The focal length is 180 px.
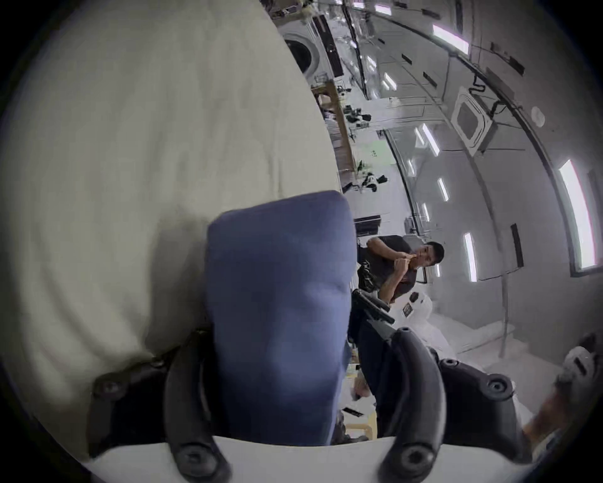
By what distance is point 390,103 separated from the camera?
476.4 centimetres

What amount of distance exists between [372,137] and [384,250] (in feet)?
20.959

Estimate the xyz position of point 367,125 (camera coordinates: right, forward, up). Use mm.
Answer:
(2480, 5577, 4398)

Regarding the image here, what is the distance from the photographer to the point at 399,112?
15.936ft

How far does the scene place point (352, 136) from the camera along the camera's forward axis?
3984 mm

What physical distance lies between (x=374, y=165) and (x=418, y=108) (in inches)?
140.81

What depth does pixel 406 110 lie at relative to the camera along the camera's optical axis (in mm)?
4713

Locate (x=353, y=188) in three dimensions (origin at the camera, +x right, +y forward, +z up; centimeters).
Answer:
(130.9, 426.3, 135.7)

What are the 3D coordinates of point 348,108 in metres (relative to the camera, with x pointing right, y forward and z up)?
(1.361, 4.143, 3.878)

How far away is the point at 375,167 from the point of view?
181.24 inches

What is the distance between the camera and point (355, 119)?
11.617 feet

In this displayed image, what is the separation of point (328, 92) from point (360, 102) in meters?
5.893

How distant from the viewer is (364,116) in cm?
352.2

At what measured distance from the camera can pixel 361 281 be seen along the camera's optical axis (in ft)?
4.131

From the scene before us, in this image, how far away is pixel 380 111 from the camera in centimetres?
497.9
